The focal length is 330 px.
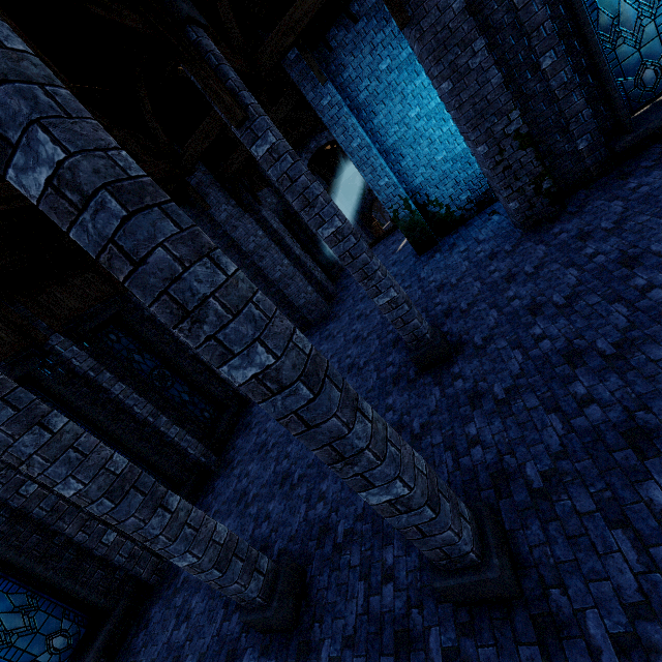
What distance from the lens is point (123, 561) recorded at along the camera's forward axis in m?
7.34

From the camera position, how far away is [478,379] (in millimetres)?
5711

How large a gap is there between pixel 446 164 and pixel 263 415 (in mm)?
10219

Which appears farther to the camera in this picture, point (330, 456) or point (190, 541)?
point (190, 541)

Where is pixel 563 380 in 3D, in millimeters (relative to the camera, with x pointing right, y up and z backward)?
(3242, -686, -4621)

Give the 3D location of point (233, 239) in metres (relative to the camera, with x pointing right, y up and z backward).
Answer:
(-3.93, 3.68, -13.31)

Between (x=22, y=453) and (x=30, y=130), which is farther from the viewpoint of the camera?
(x=22, y=453)

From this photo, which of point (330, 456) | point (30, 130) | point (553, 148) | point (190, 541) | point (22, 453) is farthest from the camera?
point (553, 148)

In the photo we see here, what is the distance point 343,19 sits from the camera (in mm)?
9398

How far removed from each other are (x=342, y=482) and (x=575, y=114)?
30.4 ft

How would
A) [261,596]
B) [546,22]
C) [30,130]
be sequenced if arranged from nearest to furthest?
[30,130], [261,596], [546,22]

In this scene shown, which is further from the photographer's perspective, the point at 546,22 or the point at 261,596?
the point at 546,22

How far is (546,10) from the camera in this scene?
261 inches

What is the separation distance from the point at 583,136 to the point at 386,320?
6294mm

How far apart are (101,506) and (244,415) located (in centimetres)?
858

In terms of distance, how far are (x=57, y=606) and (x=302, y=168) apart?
9.63 meters

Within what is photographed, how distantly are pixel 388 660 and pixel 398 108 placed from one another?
12499 mm

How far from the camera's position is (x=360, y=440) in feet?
8.48

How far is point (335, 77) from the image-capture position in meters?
10.1

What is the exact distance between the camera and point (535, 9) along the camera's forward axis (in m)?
6.59

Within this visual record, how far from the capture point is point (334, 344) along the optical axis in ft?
37.4

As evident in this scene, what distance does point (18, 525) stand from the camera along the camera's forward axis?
21.6 feet

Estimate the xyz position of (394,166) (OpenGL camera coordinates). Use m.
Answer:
(2.13, 5.53, -11.09)
